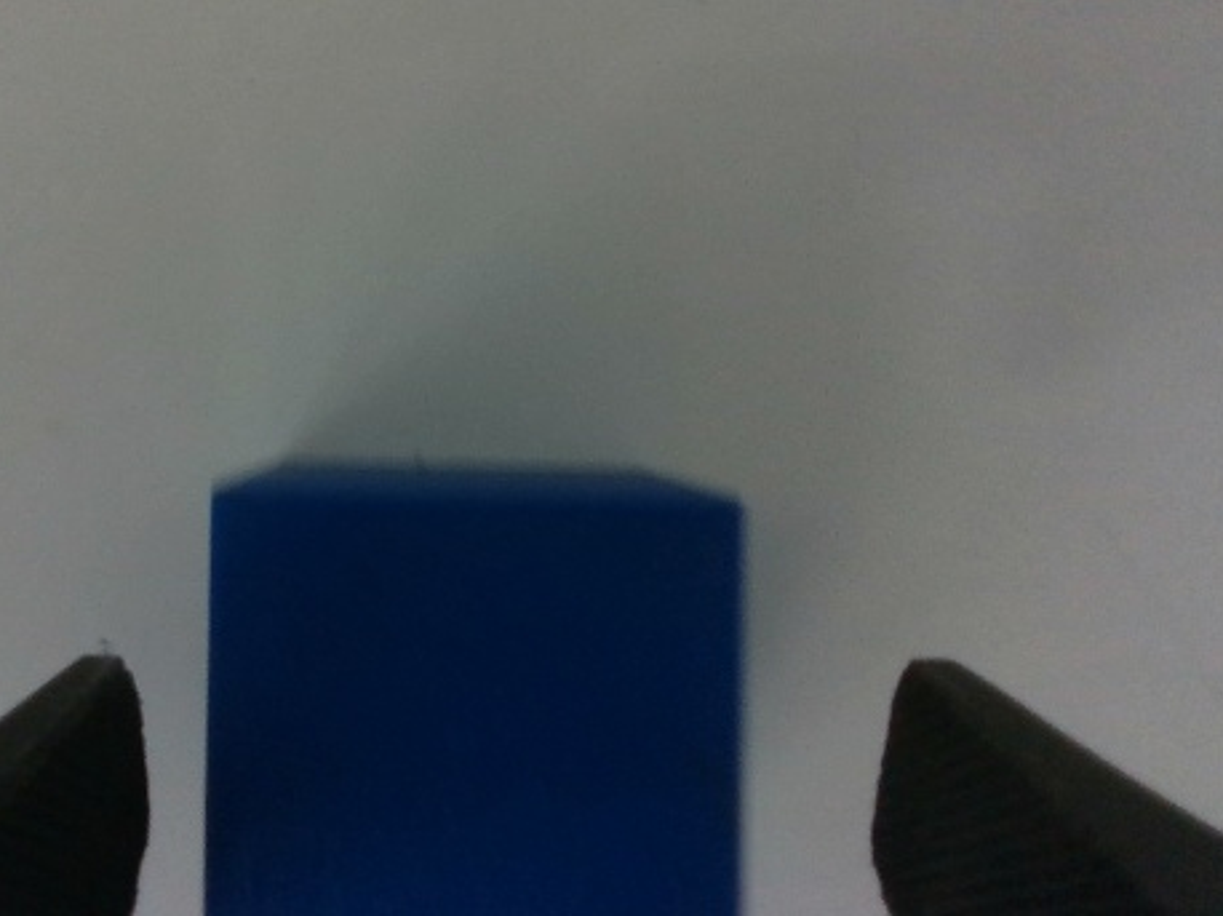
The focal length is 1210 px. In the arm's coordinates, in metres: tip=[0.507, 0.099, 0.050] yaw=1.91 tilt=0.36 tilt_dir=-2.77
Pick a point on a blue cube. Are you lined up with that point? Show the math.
Blue cube: pixel (476, 690)
Where the gripper would land: (509, 742)
Gap right in the image ≈ -0.004 m
Gap up in the image ≈ 0.004 m
Image right, in the arm's axes = (cos(yaw), sin(yaw)) = (cos(1.91), sin(1.91)) = (-0.333, 0.943)
Image up, in the arm's axes = (-sin(yaw), cos(yaw)) = (-0.943, -0.333)
Move = gap right × image right + gap up × image up = -0.004 × (-0.333, 0.943) + 0.004 × (-0.943, -0.333) = (-0.002, -0.005) m
Goal = tip + move = (0.507, 0.099) + (-0.002, -0.005) = (0.505, 0.094) m
Length of the move = √((-0.002)² + (-0.005)²) = 0.005 m
Lined up (within 0.02 m)? 0.005 < 0.02, so yes
